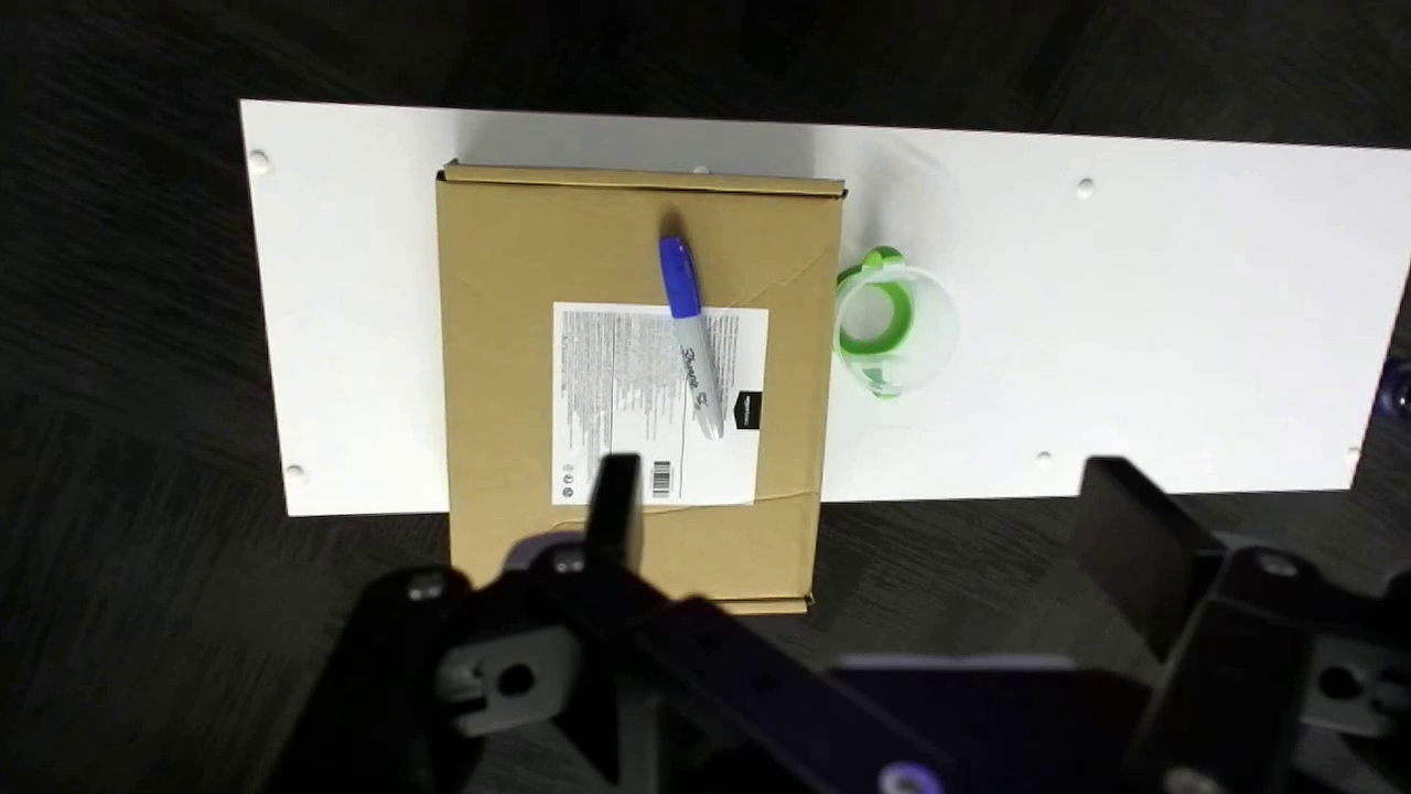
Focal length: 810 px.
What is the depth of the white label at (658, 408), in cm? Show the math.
Physical span: about 13.5 cm
Edges: (656, 503), (661, 307)
Apparent span = sqrt((661 - 656)^2 + (503 - 307)^2) = 196 px
Depth = focal length * physical span / apparent span = 810 * 13.5 / 196 = 55.8 cm
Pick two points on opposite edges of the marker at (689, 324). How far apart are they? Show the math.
Physical span: about 14.0 cm
Edges: (670, 237), (714, 439)
Apparent span = sqrt((714 - 670)^2 + (439 - 237)^2) = 207 px
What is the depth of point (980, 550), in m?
1.402
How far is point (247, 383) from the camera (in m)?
1.194
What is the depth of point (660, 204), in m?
0.501
